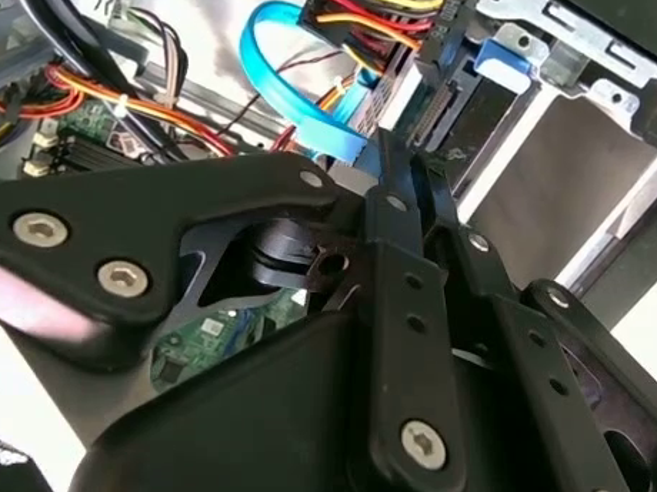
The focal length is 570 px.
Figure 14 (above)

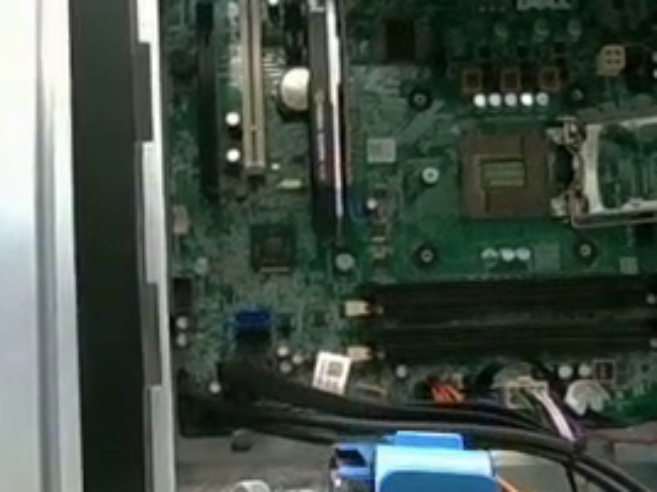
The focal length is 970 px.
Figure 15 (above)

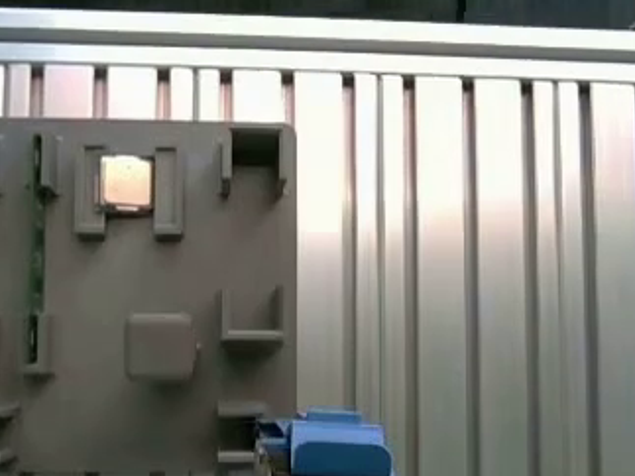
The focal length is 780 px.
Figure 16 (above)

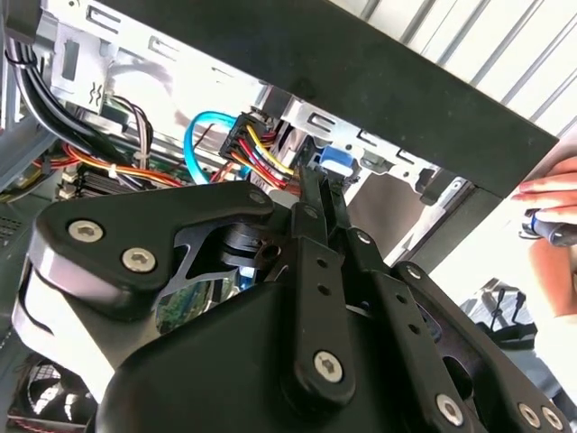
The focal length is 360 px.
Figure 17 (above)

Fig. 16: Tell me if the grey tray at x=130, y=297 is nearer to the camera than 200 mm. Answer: no
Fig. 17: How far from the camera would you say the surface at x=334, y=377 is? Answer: Its depth is about 62 mm.
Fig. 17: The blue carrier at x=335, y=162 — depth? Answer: Somewhere near 175 mm.
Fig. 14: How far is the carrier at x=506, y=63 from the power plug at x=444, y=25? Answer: About 35 mm apart.
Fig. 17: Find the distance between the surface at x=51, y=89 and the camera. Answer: It's 248 mm away.
